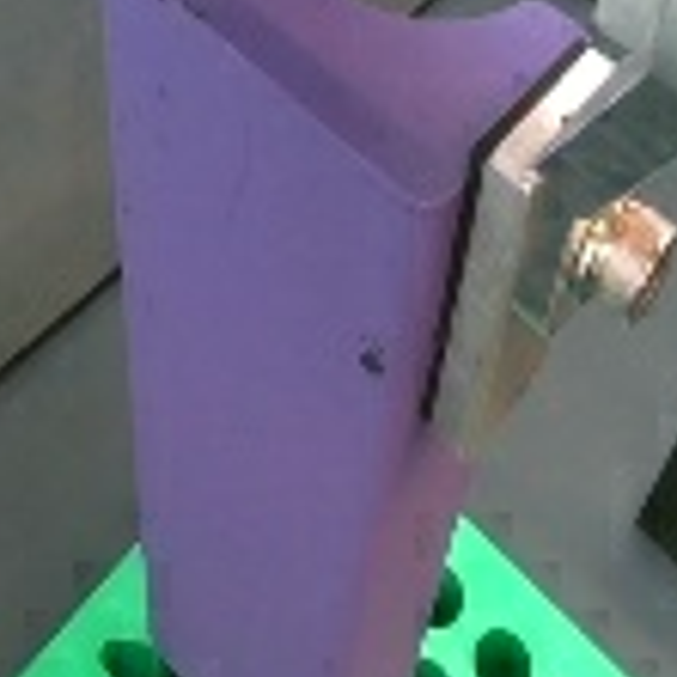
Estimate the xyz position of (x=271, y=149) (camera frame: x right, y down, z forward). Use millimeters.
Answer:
(-9, -19, 128)

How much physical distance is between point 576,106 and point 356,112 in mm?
26

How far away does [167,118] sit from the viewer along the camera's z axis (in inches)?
5.59

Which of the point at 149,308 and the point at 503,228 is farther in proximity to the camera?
the point at 149,308

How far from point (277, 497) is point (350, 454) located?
0.03m

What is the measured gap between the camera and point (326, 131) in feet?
0.39

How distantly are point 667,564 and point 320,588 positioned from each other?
316 millimetres

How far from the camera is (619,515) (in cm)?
45.4

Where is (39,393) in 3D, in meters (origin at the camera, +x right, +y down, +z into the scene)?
(-0.145, 0.020, 0.451)

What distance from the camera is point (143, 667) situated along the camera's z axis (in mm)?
358

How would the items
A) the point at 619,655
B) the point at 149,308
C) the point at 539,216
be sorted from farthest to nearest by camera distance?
1. the point at 619,655
2. the point at 149,308
3. the point at 539,216

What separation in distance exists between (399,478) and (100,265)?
36.2 cm

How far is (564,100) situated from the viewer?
0.12m

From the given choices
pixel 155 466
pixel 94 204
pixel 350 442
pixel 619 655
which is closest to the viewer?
pixel 350 442

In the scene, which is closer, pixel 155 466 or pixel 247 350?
pixel 247 350

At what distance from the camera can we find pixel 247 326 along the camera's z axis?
0.15 meters

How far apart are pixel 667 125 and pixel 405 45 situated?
0.123 ft

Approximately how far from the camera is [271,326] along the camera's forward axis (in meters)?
0.14

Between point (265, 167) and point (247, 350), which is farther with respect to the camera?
point (247, 350)

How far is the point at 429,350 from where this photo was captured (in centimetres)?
13.2

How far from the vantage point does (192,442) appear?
7.15 inches

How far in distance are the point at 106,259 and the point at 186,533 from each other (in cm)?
30.1

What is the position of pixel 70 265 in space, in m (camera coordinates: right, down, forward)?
(-0.134, -0.027, 0.471)
